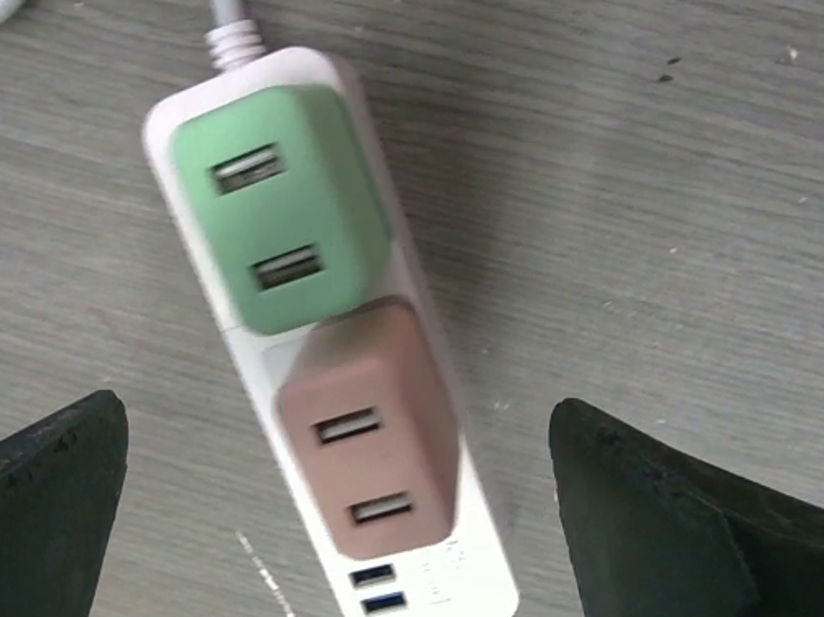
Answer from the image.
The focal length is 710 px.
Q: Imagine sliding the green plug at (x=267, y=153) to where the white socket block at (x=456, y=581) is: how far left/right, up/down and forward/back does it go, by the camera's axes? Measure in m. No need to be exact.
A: Right 0.04 m / down 0.10 m / forward 0.07 m.
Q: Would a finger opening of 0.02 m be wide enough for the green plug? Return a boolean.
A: False
